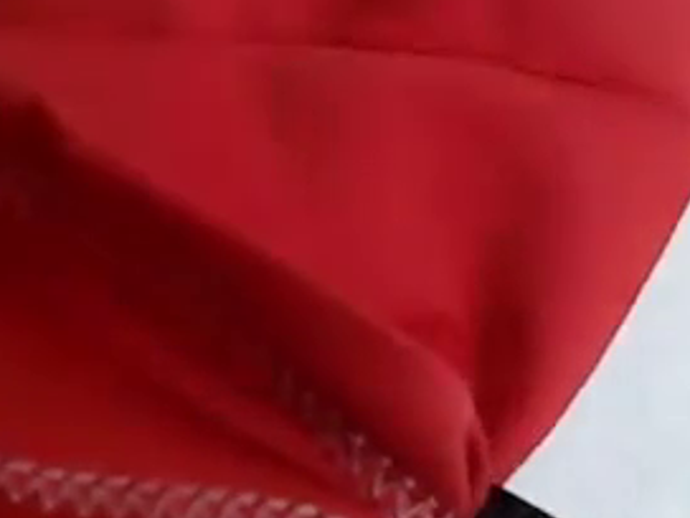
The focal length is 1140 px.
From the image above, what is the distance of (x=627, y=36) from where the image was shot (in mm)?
160

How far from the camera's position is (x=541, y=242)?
0.150 meters

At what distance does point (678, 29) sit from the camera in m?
0.162

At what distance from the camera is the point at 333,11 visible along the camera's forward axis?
162 millimetres

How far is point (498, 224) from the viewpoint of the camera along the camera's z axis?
15.1cm

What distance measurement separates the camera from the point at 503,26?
16.0cm

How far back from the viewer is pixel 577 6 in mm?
159

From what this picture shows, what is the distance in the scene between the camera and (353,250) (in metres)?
0.149
